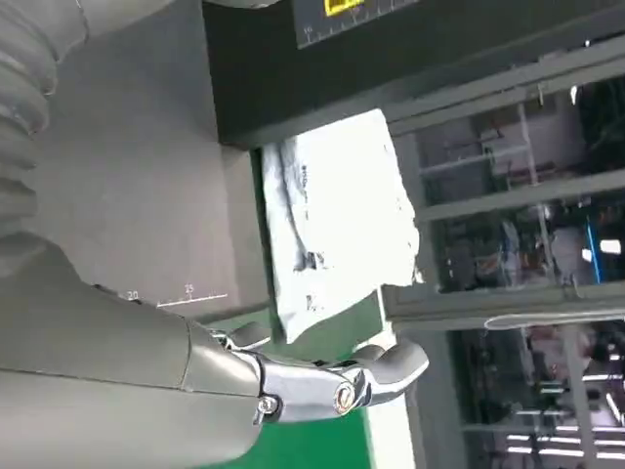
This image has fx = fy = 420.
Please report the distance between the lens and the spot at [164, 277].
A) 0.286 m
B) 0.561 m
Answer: A
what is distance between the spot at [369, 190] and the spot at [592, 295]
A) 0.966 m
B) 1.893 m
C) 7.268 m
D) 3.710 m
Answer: B
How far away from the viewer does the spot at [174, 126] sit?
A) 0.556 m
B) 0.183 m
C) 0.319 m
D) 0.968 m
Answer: C
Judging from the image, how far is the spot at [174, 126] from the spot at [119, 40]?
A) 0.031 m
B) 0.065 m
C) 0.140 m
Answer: B
